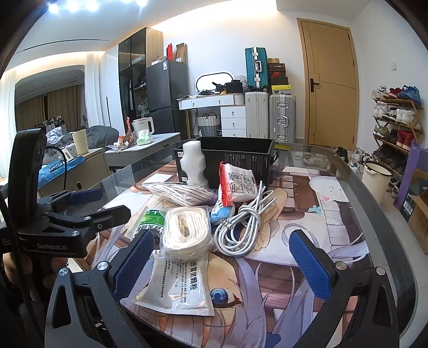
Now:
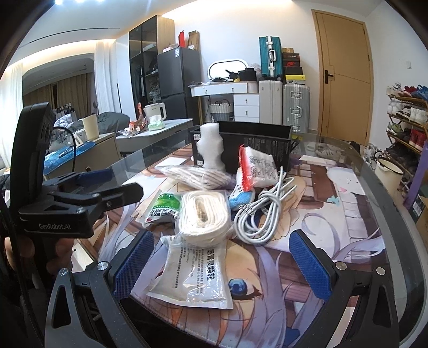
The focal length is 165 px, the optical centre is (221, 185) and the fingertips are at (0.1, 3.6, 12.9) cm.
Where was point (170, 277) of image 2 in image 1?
[156, 287]
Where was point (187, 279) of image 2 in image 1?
[171, 290]
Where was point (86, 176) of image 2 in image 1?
[77, 195]
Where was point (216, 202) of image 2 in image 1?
[198, 217]
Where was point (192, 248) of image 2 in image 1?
[176, 261]
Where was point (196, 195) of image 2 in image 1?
[179, 211]
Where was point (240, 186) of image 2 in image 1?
[220, 202]
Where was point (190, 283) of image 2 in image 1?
[174, 293]
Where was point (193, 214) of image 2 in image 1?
[176, 230]
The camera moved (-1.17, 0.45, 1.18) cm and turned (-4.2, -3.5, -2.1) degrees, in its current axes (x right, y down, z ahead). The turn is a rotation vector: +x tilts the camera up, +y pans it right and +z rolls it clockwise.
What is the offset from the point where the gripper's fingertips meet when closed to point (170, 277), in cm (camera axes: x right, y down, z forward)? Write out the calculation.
Match in image 1: (156, 287)
Lens distortion: too large to triangulate
Estimated depth ≈ 12.2 cm
Right of the camera ≈ -4.5 cm
Down from the camera ≈ 7.9 cm
Offset = (right, down, depth) - fingertips = (-4.5, 7.9, 12.2) - (0.1, 3.6, 12.9) = (-4.6, 4.3, -0.7) cm
Between the fingers? no
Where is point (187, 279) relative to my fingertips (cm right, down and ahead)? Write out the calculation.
Match in image 1: (171, 290)
Lens distortion: too large to triangulate
Estimated depth ≈ 12.2 cm
Right of the camera ≈ -3.0 cm
Down from the camera ≈ 8.0 cm
Offset = (right, down, depth) - fingertips = (-3.0, 8.0, 12.2) - (0.1, 3.6, 12.9) = (-3.1, 4.4, -0.7) cm
Between the fingers? no
